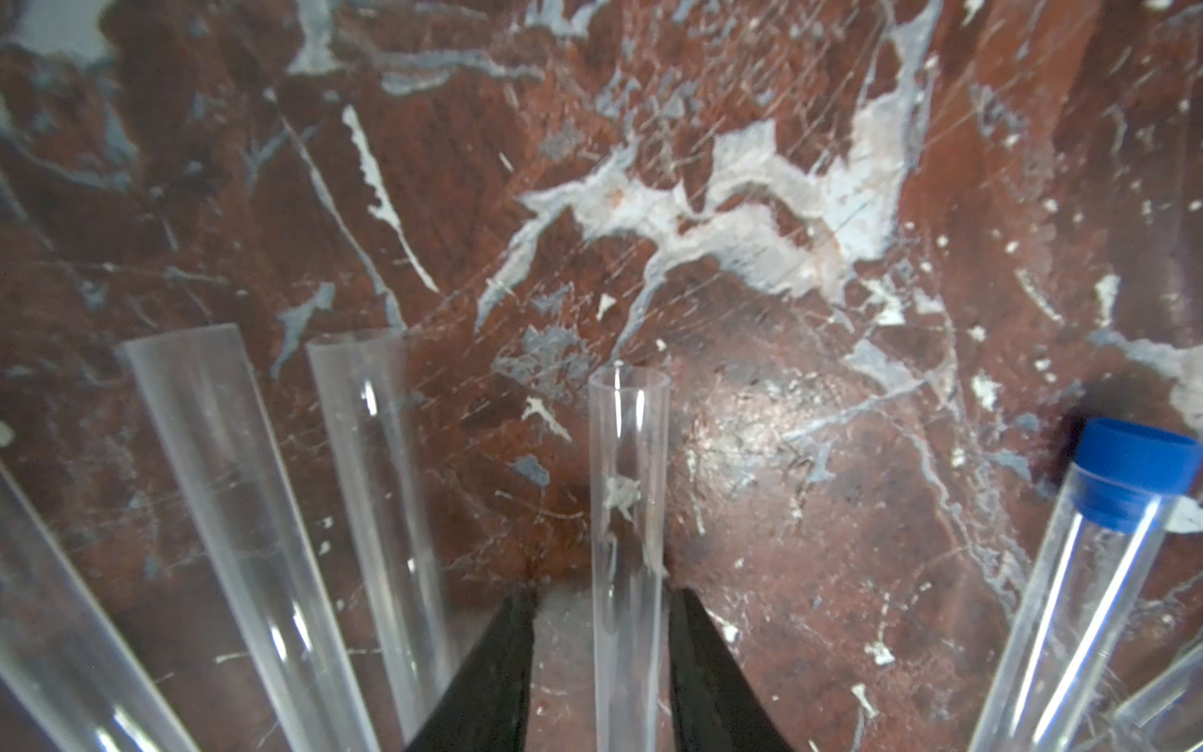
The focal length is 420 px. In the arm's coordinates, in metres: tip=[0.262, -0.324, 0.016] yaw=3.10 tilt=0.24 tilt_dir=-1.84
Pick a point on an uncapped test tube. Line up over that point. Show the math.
Uncapped test tube: at (628, 521)
Where the gripper would land: (598, 597)
Offset right in the image ≈ 0.006 m
Offset up in the image ≈ 0.019 m
Image right, in the arm's axes = (cos(yaw), sin(yaw)) = (cos(3.10), sin(3.10)) = (-0.999, 0.042)
Image up, in the arm's axes = (-sin(yaw), cos(yaw)) = (-0.042, -0.999)
Move = offset right × image right + offset up × image up = 0.006 × (-0.999, 0.042) + 0.019 × (-0.042, -0.999) = (-0.007, -0.019) m
Goal = tip + move = (0.262, -0.324) + (-0.007, -0.019) = (0.255, -0.343) m
Distance to move = √((-0.007)² + (-0.019)²) = 0.02025 m
Already lined up (within 0.02 m)? 0.02025 ≥ 0.02, so no
